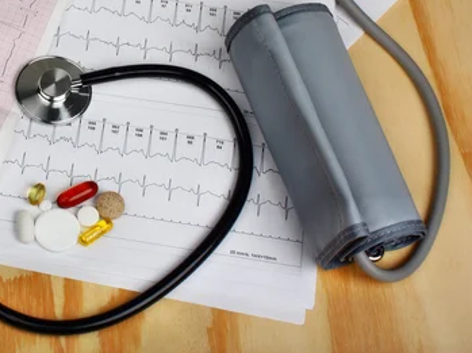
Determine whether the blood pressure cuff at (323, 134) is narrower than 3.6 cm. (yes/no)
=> no
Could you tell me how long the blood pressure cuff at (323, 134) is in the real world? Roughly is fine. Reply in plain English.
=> The actual length of the blood pressure cuff at (323, 134) is close to 17 cm.
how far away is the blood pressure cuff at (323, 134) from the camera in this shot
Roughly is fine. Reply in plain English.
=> The blood pressure cuff at (323, 134) is at a depth of 73 cm.
